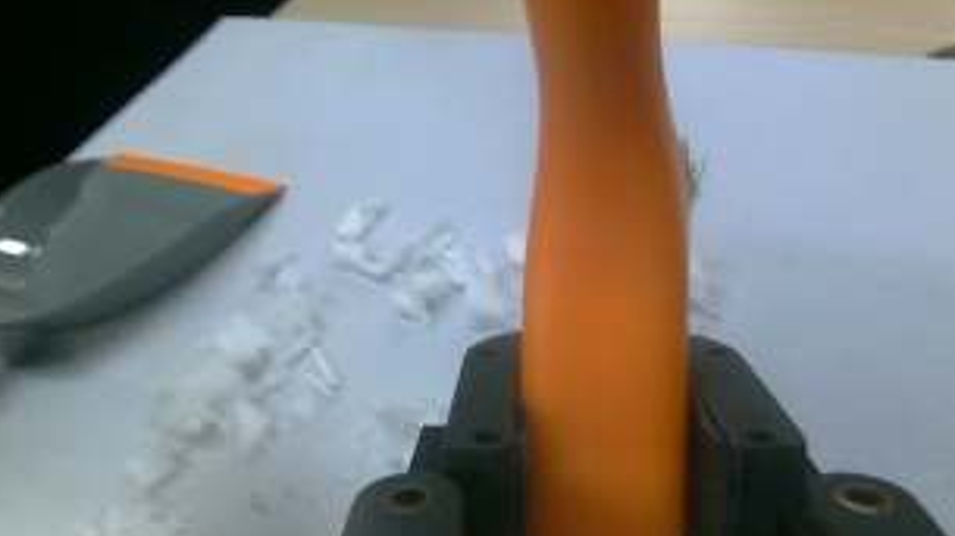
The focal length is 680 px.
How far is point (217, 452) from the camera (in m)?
0.29
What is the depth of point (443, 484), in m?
0.07
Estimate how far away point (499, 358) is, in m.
0.10
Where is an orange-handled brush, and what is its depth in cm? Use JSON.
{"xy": [605, 271], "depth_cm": 8.4}
